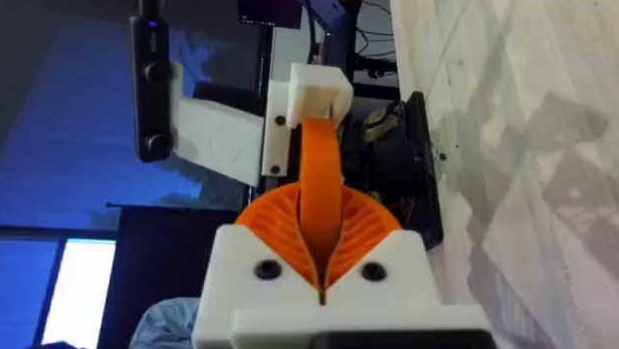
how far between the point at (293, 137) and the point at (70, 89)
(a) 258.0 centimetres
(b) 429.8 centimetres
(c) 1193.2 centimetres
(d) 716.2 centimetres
a

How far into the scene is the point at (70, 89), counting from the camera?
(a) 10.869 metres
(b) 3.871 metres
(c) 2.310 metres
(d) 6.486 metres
c

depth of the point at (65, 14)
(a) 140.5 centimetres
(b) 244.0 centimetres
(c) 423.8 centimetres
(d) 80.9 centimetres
b

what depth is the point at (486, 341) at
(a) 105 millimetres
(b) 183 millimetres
a

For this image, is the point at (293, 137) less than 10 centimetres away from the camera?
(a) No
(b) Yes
a

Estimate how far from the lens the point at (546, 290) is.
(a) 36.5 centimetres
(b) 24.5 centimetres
b

